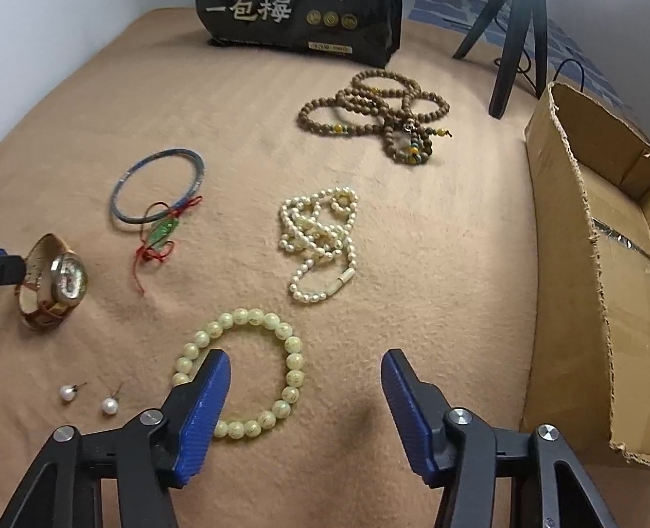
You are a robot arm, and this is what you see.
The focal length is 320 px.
Give me the depth of point (83, 346).
A: 1.4 cm
B: 13.6 cm
C: 3.0 cm
D: 6.3 cm
B
Point (230, 446) — depth?
A: 25.5 cm
B: 11.8 cm
B
With point (407, 424) as zero, what's the depth of point (82, 422)?
A: 5.9 cm
B: 1.7 cm
C: 3.2 cm
C
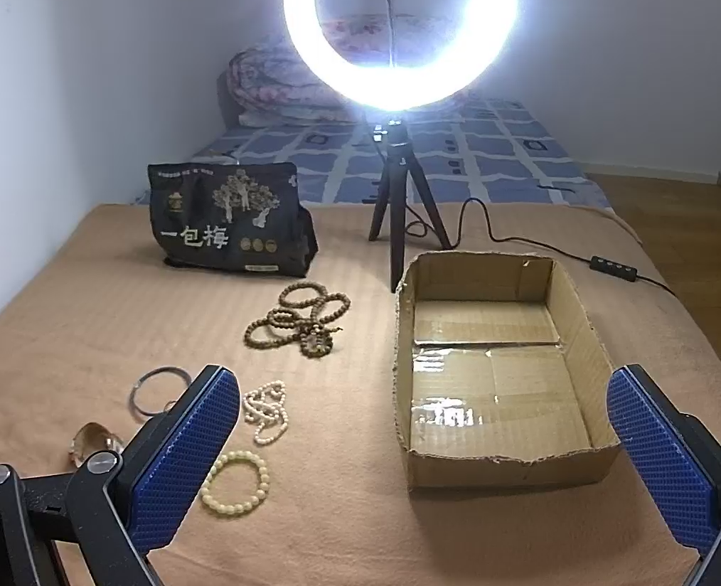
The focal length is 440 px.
Give me the depth of point (226, 540).
A: 5.5 cm
B: 28.8 cm
C: 16.6 cm
D: 9.6 cm
B
Point (125, 428) — depth?
A: 21.5 cm
B: 37.3 cm
B
With point (84, 472) as zero, what's the depth of point (155, 222)?
A: 51.3 cm
B: 15.1 cm
C: 27.8 cm
D: 8.2 cm
A
